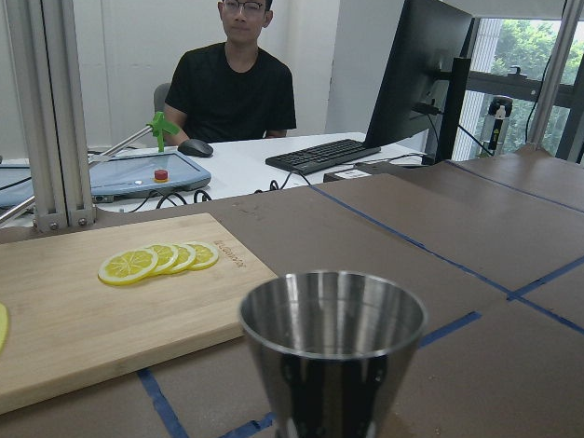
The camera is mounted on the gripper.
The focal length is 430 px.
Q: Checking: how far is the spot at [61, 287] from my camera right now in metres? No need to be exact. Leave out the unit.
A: 0.41
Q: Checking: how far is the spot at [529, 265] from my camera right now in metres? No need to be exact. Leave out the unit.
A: 0.58
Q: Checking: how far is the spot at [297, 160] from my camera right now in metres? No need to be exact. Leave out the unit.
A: 1.24
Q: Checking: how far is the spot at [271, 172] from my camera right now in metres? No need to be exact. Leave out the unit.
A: 1.18
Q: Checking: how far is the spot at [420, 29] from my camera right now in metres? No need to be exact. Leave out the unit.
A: 0.90
